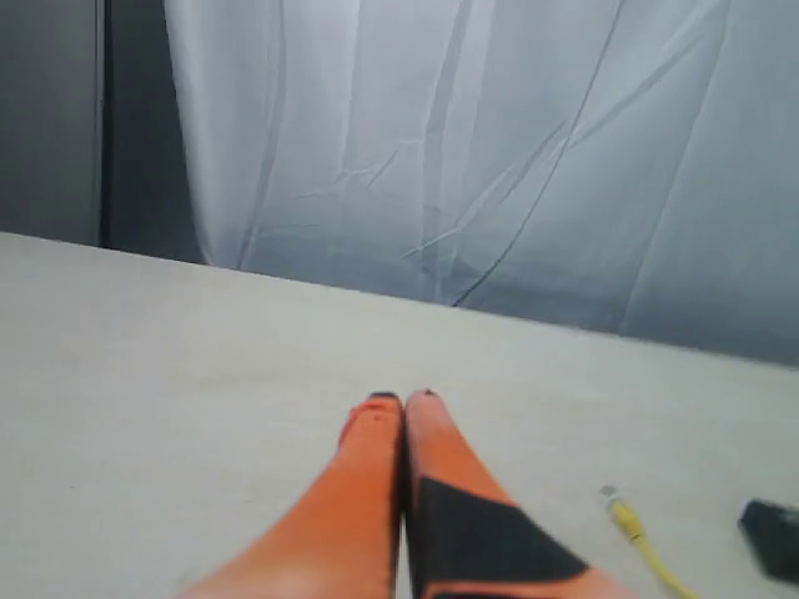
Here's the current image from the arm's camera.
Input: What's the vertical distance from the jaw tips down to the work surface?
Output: 22.2 centimetres
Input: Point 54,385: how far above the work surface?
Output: 0.0 centimetres
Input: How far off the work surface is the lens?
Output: 29.4 centimetres
